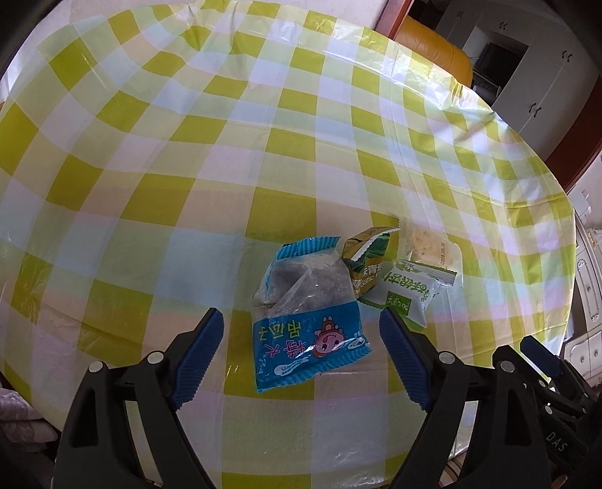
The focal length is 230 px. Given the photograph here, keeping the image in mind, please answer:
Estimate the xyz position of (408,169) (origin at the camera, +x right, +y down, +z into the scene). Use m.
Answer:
(0.151, -0.115, 0.292)

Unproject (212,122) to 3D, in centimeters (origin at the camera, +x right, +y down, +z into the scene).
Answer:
(-10.8, -15.4, 23.4)

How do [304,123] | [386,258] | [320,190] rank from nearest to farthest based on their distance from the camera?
[386,258] → [320,190] → [304,123]

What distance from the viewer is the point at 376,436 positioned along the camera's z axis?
0.384 feet

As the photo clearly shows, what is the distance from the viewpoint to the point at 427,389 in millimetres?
59

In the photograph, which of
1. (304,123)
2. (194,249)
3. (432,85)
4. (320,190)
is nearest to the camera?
(194,249)

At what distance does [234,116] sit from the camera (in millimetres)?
249

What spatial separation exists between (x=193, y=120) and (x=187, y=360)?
0.27 metres

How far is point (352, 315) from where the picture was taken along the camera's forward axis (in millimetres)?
126

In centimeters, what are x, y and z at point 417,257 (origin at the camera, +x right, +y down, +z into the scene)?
(10.5, 0.7, 19.2)

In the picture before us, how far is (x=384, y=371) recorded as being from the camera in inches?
5.69

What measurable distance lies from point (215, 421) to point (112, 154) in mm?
263

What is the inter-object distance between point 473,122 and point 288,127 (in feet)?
1.44

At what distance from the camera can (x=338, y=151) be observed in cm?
26.3

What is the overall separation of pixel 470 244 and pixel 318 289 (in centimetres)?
25.7

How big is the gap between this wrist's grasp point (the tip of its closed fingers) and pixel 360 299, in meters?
0.05

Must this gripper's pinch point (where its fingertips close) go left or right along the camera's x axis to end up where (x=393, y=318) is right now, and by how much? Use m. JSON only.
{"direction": "right", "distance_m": 0.043}

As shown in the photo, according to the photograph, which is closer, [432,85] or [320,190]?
[320,190]

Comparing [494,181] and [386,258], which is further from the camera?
[494,181]

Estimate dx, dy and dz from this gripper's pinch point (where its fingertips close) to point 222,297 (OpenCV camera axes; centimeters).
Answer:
(-5.2, -0.4, 1.4)

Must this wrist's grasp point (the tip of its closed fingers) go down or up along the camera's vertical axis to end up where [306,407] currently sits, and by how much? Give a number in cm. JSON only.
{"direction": "down", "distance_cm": 6.4}

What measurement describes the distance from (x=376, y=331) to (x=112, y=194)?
25.5cm

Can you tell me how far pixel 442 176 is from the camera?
31.2 cm

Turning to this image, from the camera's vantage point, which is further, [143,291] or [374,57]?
[374,57]

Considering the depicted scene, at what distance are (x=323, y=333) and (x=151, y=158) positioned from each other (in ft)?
0.74

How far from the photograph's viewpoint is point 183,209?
169 mm

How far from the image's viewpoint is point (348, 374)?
138mm
